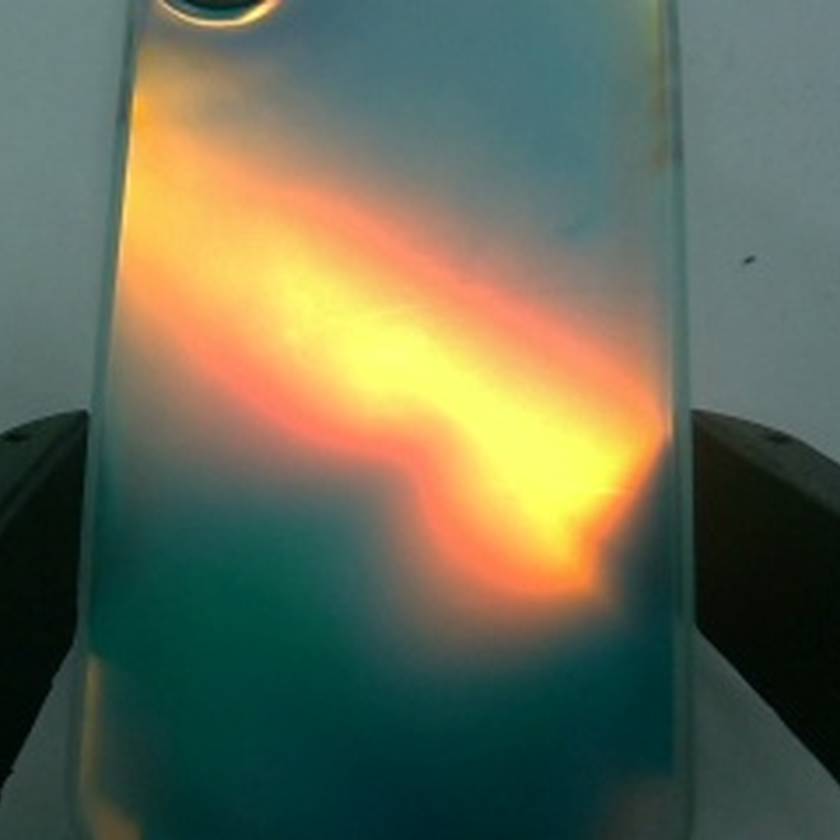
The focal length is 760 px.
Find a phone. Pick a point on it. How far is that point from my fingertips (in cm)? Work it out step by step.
Where the fingertips would meet: at (370, 463), depth ≈ 11.2 cm
Phone: at (383, 460), depth ≈ 8.4 cm
Ahead = object depth - fingertip depth = 8.4 - 11.2 = -2.8 cm
Right of the fingertips ≈ -0.1 cm
Down from the fingertips ≈ -0.2 cm
Total distance = sqrt(ahead^2 + right^2 + down^2) = sqrt((-2.8)^2 + (-0.1)^2 + (-0.2)^2) = 2.8 cm
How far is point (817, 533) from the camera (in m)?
0.069
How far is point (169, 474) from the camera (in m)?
0.085
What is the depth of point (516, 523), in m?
0.082
